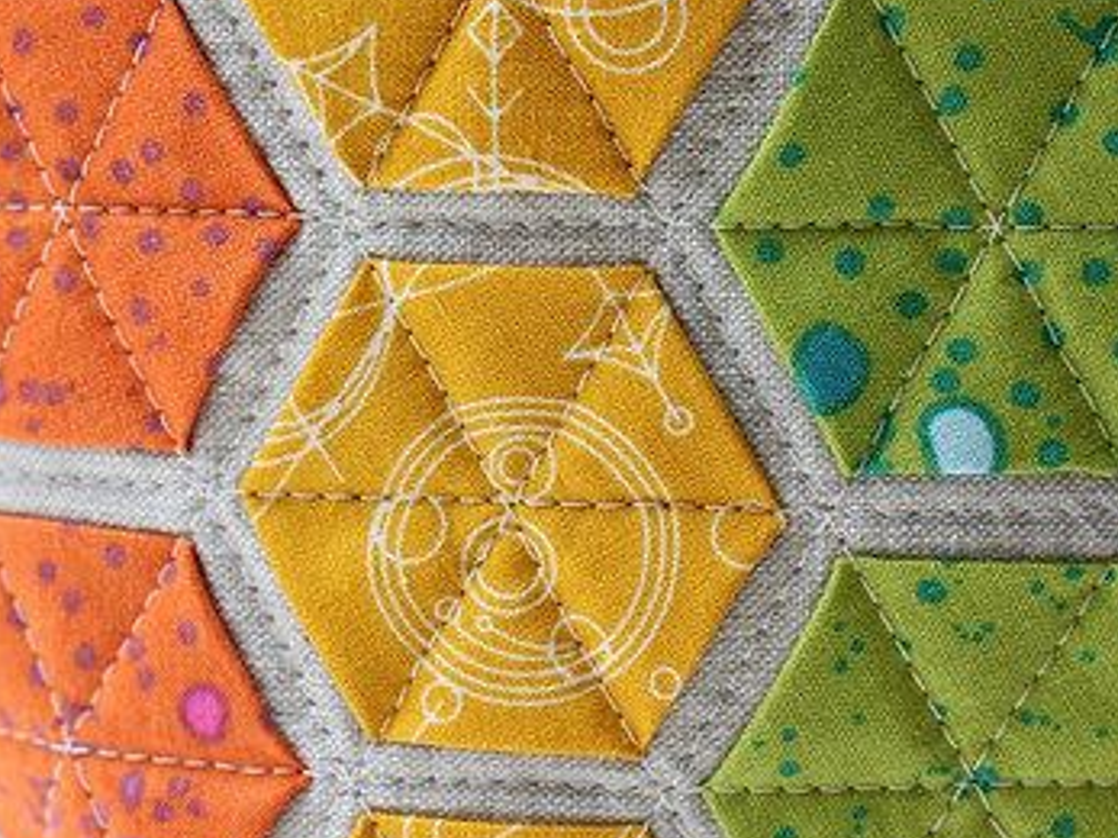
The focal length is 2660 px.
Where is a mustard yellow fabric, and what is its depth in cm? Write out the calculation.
Pixel: (507, 507)
Edges: (372, 262), (649, 739)
Apparent span = sqrt((649 - 372)^2 + (739 - 262)^2) = 552 px
Real span: about 5.1 cm
Distance = focal length * real span / apparent span = 2660 * 5.1 / 552 = 24.6 cm
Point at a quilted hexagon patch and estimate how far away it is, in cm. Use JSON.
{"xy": [993, 224], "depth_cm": 23.8}
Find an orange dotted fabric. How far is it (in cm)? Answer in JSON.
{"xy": [72, 214], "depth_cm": 25.4}
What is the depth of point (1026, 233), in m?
0.24
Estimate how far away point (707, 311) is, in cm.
24.1
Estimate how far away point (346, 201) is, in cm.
24.5
